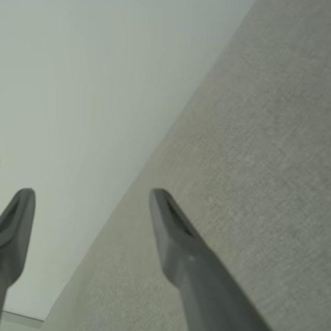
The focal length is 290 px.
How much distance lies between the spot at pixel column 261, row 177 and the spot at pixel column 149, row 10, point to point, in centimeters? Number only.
43
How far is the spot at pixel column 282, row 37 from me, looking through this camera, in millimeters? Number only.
301
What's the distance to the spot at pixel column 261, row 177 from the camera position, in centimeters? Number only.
24
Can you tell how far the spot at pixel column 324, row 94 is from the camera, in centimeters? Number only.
23
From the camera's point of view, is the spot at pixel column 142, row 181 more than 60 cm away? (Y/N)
N
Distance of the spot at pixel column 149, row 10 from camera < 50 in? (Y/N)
Y
